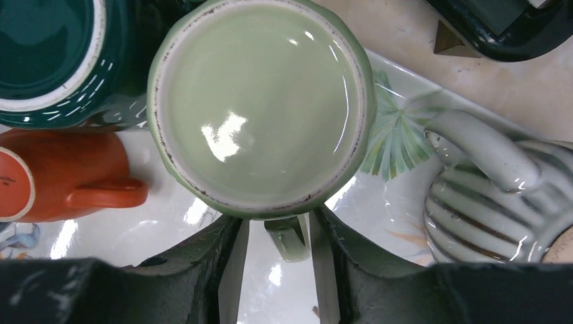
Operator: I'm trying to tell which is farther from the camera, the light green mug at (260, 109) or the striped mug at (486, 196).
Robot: The striped mug
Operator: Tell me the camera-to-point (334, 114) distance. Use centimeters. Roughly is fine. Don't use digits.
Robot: Ten centimetres
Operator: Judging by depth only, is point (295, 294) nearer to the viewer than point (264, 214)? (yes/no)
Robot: No
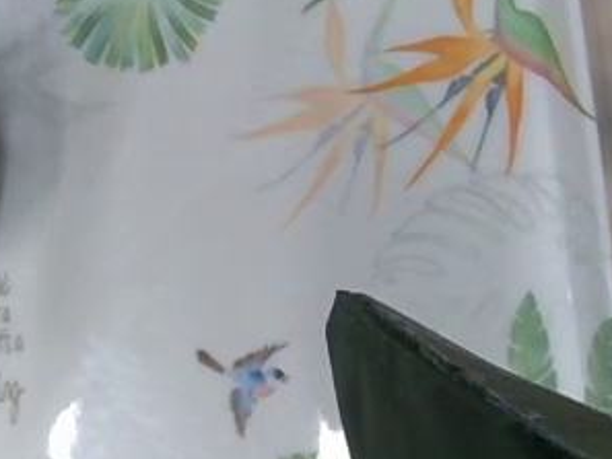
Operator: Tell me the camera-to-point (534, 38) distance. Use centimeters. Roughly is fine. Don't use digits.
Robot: Twenty-nine centimetres
